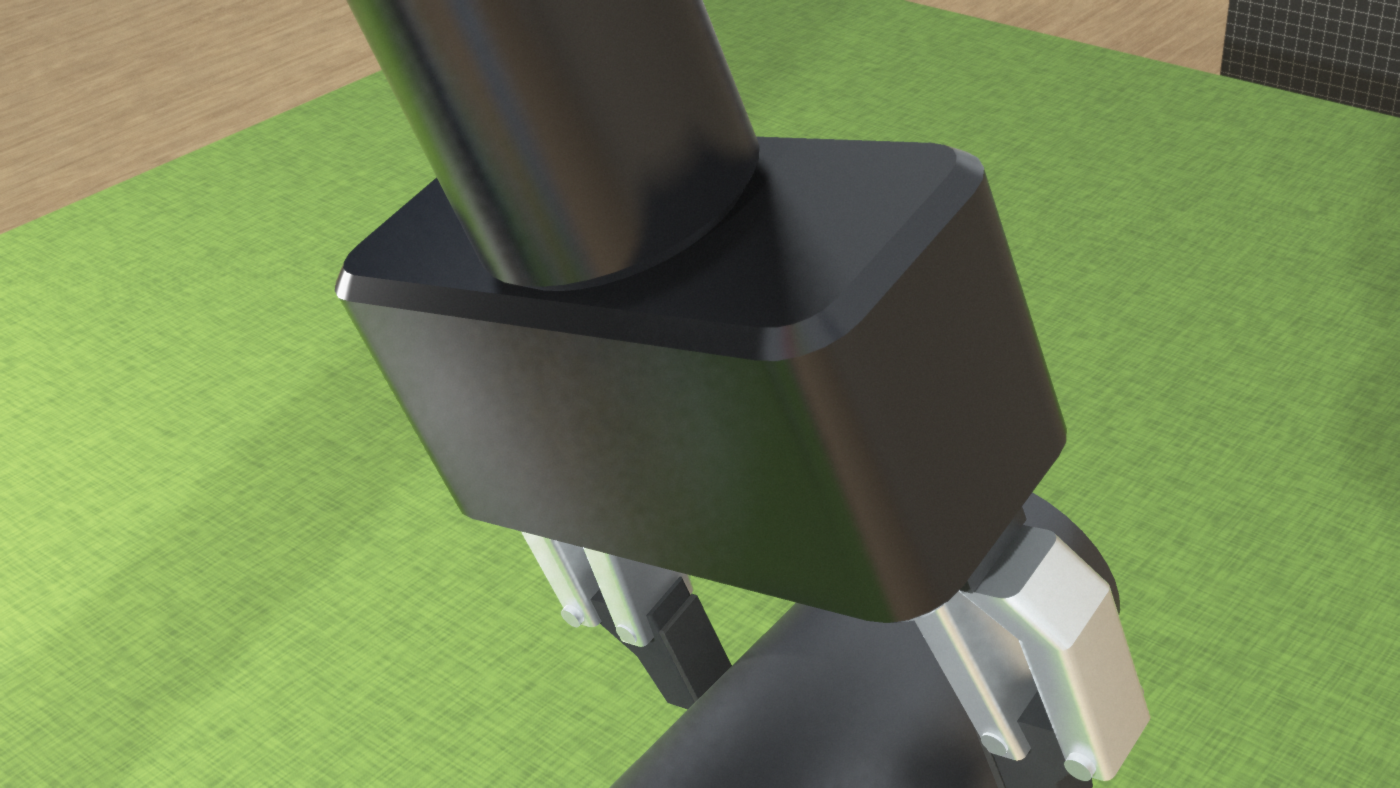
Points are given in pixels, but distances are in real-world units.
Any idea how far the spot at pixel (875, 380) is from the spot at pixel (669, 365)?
3 cm.
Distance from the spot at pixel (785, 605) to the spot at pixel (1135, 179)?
55 cm.
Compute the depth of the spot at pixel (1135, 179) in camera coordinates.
131 cm.
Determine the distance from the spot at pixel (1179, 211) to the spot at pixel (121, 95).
276 cm.
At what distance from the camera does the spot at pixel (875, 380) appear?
23 cm.
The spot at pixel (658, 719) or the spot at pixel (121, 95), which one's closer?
The spot at pixel (658, 719).
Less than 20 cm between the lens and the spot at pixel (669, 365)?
Nope.
